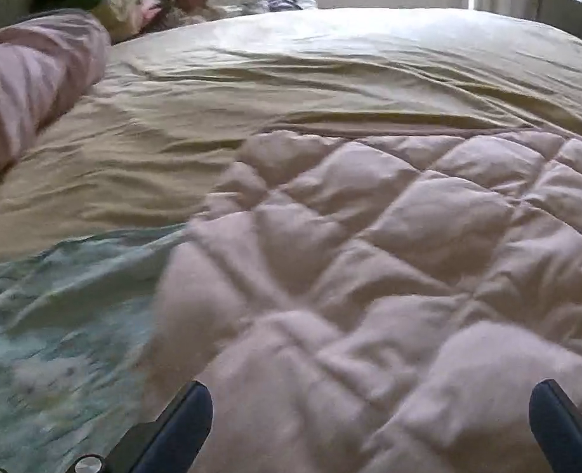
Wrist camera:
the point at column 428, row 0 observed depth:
212.4 cm.
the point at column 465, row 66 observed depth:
64.1 cm.
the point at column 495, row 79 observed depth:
58.6 cm.
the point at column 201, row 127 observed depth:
54.5 cm.
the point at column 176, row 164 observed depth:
47.0 cm.
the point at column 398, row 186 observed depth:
22.4 cm.
